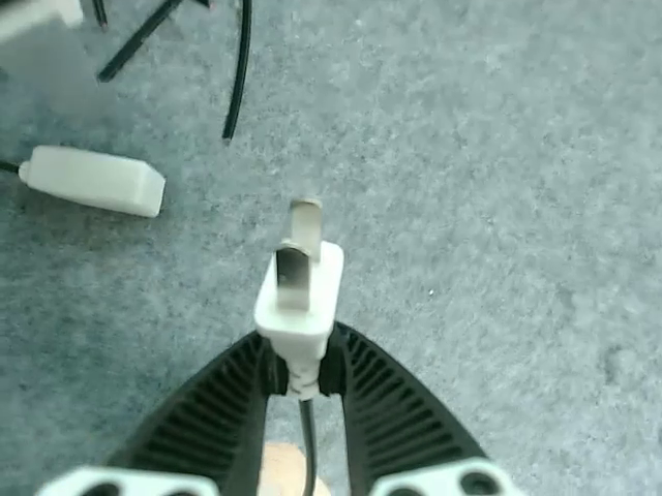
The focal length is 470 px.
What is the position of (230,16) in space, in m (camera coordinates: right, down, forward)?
(-0.057, -0.119, 0.239)

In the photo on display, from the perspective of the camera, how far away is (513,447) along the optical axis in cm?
24.9

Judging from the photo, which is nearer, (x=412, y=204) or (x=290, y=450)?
(x=290, y=450)

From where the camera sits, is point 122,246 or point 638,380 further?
point 638,380

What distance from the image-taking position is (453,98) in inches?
10.26

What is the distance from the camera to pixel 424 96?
257mm

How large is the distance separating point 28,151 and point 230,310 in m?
0.117

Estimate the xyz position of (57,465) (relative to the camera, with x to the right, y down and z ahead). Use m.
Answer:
(-0.125, 0.095, 0.205)

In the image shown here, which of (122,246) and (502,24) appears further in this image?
(502,24)

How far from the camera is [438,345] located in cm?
24.5

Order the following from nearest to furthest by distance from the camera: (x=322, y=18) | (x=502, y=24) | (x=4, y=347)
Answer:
(x=4, y=347) < (x=322, y=18) < (x=502, y=24)

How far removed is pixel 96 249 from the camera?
8.50 inches

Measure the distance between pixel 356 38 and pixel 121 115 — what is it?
0.127 metres

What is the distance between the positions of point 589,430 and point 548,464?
31mm

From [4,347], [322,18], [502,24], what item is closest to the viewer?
[4,347]

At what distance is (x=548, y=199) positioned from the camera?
10.52 inches

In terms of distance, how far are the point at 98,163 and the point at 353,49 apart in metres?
0.140

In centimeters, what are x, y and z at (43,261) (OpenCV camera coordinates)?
(-13.4, 0.6, 21.1)

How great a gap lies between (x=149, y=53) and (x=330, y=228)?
0.404 feet

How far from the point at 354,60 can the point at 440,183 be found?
81mm

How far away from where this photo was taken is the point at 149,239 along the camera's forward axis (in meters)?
0.221

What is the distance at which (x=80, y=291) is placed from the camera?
0.213 meters

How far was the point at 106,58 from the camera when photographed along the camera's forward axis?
8.83 inches
